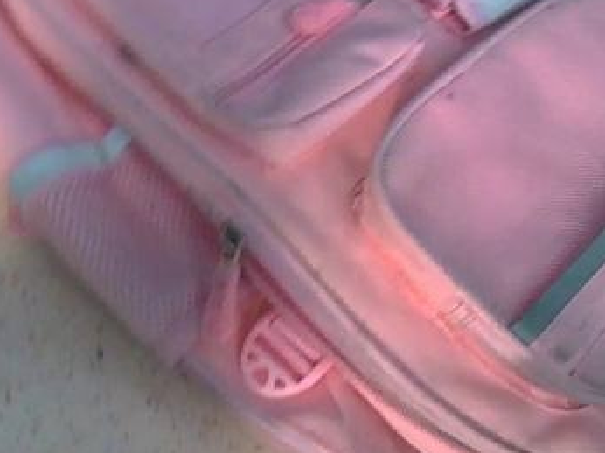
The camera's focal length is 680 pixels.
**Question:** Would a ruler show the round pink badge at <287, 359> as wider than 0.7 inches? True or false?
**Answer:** True.

